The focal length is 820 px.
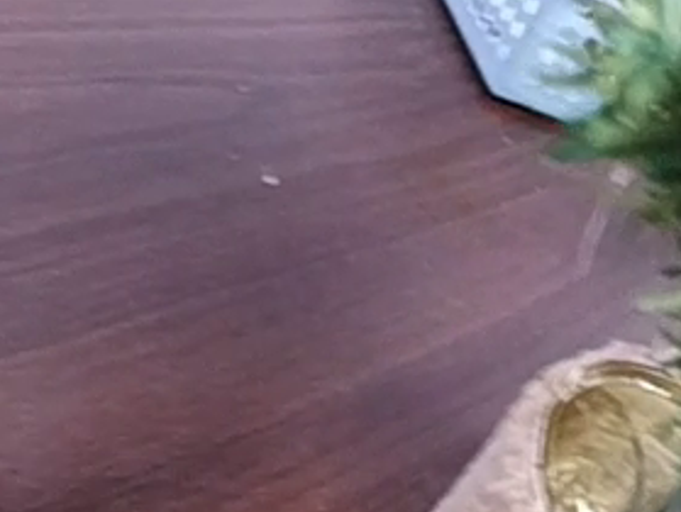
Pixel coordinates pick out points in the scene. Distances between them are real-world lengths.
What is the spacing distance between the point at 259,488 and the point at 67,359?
64 mm

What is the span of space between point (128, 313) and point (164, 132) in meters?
0.088

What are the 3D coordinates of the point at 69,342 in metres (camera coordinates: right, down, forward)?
(-0.075, 0.025, 0.221)

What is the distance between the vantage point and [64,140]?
0.888ft

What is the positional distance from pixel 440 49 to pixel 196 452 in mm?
306

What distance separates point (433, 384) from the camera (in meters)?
0.276

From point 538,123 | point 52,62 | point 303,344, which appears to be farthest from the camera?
point 538,123

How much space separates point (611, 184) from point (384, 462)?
0.863ft

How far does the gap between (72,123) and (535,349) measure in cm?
19.4

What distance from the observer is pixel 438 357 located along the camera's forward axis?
0.936ft

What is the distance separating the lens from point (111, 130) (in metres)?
0.285

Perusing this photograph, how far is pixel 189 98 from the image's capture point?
1.043ft

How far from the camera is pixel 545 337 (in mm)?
323

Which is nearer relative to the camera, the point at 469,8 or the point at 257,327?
the point at 257,327

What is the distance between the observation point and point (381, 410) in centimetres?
25.8

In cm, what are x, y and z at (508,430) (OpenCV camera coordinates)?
(4.0, 4.1, 18.9)

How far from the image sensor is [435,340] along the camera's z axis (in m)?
0.292

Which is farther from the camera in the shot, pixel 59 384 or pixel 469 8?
pixel 469 8

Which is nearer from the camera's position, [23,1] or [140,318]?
[140,318]

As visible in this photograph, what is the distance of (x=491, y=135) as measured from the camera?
0.413 meters

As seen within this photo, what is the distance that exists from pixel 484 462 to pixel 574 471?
4.4 centimetres

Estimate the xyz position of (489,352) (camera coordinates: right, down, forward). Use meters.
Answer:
(0.055, 0.036, 0.301)

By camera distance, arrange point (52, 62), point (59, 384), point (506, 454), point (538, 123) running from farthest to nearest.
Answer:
point (538, 123), point (52, 62), point (59, 384), point (506, 454)
